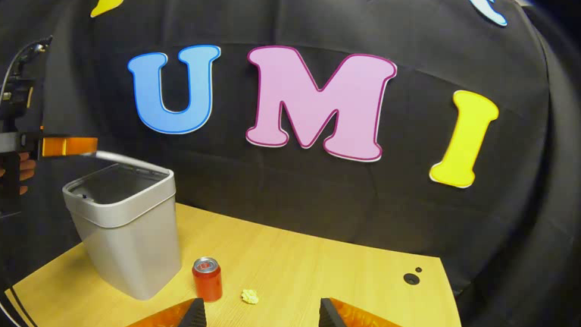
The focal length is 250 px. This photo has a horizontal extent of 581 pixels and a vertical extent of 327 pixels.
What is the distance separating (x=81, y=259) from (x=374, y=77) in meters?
0.988

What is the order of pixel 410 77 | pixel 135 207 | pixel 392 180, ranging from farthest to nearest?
pixel 392 180
pixel 410 77
pixel 135 207

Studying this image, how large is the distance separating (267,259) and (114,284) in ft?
1.402

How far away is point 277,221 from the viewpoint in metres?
0.795

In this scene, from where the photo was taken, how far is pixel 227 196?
774mm

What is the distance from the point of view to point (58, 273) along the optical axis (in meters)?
0.356

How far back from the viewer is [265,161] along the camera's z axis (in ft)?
2.343

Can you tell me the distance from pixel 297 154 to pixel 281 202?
0.192 meters

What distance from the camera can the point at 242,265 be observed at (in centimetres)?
58.8

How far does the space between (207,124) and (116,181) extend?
0.322 m

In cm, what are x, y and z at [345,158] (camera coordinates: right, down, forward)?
(15.6, -1.8, 68.5)

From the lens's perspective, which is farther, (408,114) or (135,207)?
(408,114)

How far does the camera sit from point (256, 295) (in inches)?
18.40

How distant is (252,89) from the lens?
640 mm

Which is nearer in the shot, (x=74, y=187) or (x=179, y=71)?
(x=74, y=187)

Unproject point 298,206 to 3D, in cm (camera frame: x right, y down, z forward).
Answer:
(2.8, 15.5, 76.3)

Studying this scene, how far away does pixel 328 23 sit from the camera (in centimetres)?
53.7

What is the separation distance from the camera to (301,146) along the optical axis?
0.684 metres

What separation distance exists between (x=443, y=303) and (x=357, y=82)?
775mm

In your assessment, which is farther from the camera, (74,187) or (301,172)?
(301,172)

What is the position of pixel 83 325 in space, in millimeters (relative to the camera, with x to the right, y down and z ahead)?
(-431, 369, 252)

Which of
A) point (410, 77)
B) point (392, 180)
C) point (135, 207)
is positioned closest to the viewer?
point (135, 207)

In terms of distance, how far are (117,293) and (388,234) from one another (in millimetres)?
846
